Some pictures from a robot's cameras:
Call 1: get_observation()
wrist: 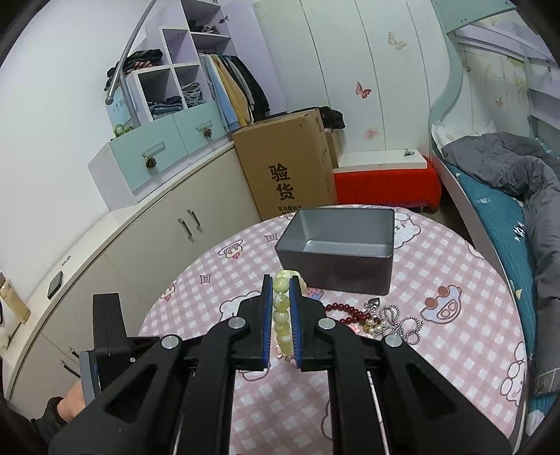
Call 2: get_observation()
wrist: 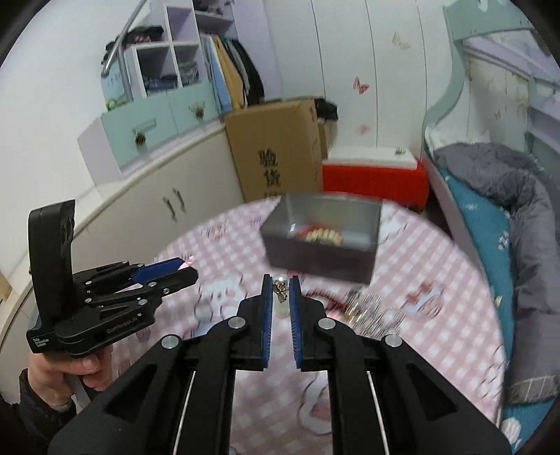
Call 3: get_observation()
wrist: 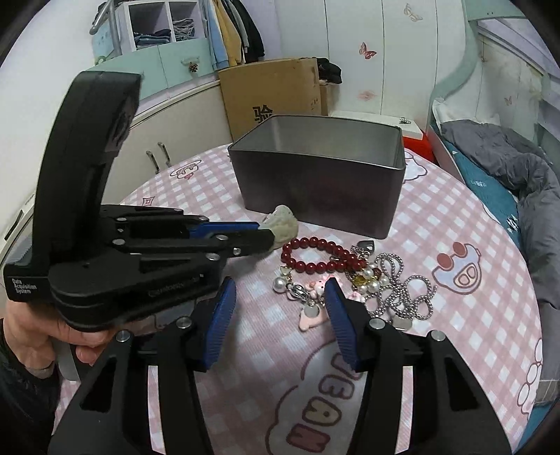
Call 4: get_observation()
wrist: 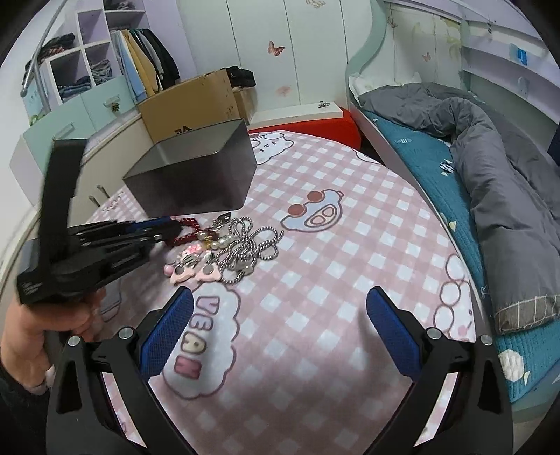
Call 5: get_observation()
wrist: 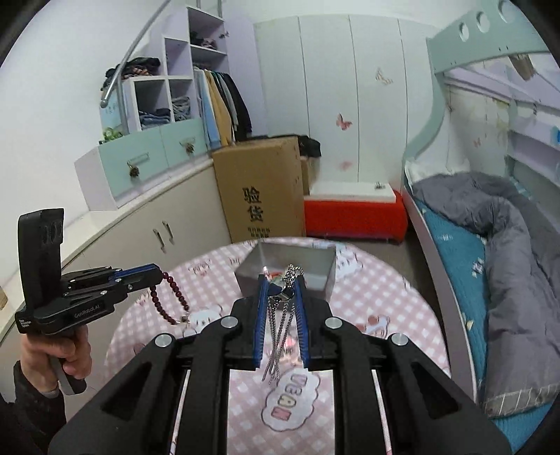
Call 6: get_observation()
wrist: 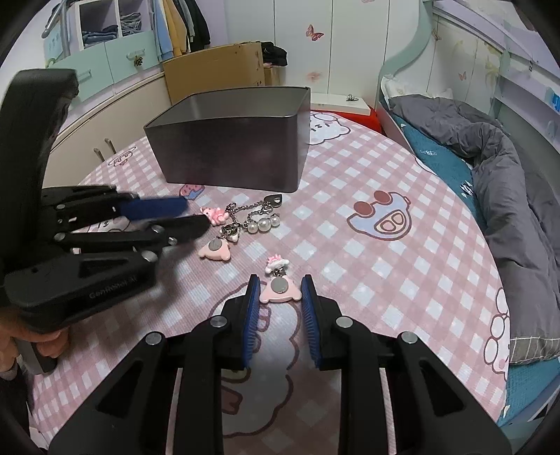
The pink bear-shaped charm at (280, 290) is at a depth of 124 mm.
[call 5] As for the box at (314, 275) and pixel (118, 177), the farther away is pixel (118, 177).
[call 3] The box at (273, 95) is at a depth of 872 mm.
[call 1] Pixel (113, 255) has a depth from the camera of 562 mm.
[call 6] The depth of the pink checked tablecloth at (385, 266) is 132 mm.
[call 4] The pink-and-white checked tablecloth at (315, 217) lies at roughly 196 mm from the camera.
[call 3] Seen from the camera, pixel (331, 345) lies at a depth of 117 mm.
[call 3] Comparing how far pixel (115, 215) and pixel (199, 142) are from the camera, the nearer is pixel (115, 215).
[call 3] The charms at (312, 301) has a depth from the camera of 137 mm.
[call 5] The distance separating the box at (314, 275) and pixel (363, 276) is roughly 91 mm.
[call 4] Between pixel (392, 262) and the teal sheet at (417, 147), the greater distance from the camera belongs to the teal sheet at (417, 147).
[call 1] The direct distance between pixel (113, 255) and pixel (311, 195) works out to 994 mm.
